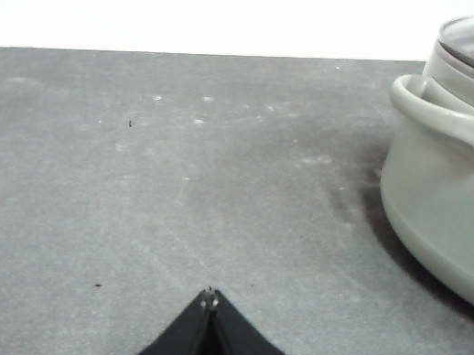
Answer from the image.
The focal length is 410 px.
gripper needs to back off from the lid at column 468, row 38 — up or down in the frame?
down
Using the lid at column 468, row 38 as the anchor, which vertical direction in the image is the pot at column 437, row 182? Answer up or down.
down
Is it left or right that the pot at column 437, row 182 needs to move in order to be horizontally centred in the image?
left
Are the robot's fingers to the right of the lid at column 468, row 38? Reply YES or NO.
NO
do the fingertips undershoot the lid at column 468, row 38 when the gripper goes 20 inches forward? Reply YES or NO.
NO
